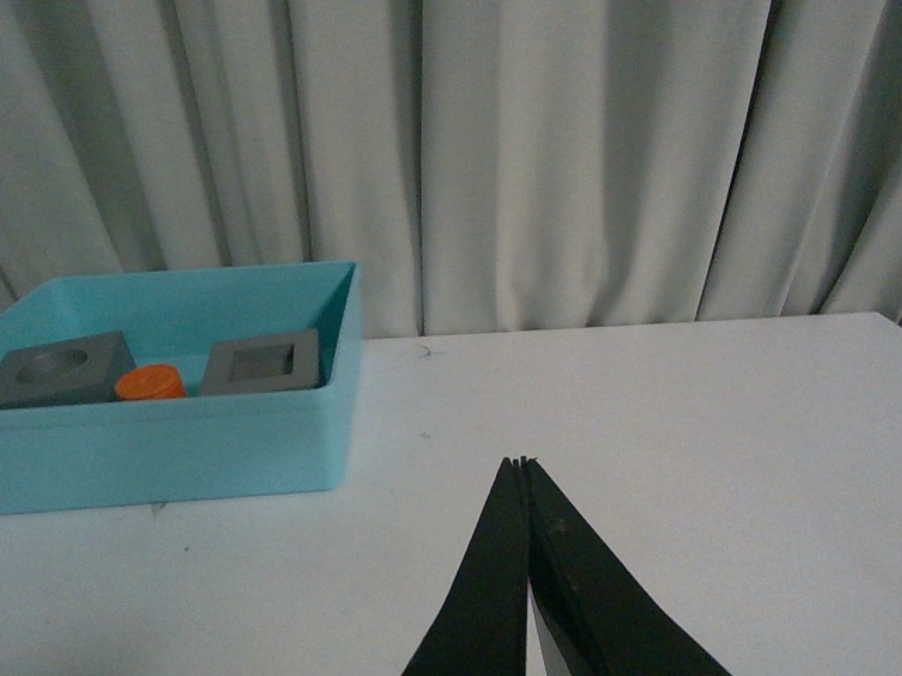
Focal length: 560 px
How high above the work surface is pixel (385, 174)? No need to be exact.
0.19 m.
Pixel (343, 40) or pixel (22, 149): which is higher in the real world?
Pixel (343, 40).
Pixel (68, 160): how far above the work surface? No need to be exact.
0.21 m.
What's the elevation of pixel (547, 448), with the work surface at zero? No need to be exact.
0.00 m.
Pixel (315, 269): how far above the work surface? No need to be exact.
0.10 m.
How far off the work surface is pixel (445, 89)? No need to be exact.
0.27 m.
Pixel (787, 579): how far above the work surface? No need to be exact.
0.00 m.
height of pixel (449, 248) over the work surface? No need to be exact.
0.11 m.
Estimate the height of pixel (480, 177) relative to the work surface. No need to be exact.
0.19 m.
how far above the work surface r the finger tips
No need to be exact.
0.26 m.
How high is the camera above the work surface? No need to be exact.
0.33 m.
